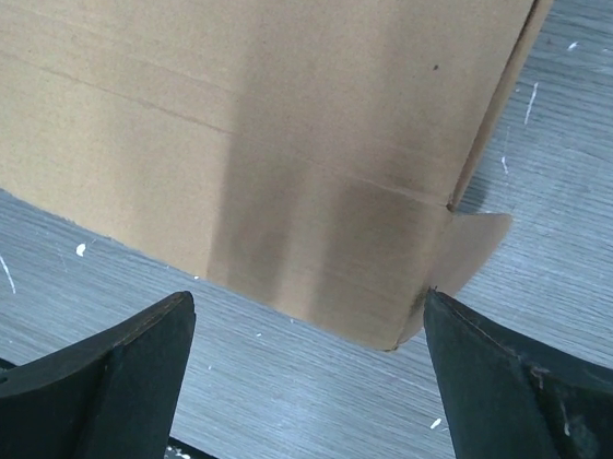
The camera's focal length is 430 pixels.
[request] what is distance of the spot at [525, 145] to the camera
I need it in m. Leave out the unit.
[reply] 0.184
[request] Does the spot at [79, 227] lie beyond 0.1 m of the camera? Reply YES or NO.
[reply] YES
[request] depth from camera for the spot at [610, 214]
I need it in m. Leave out the unit.
[reply] 0.183
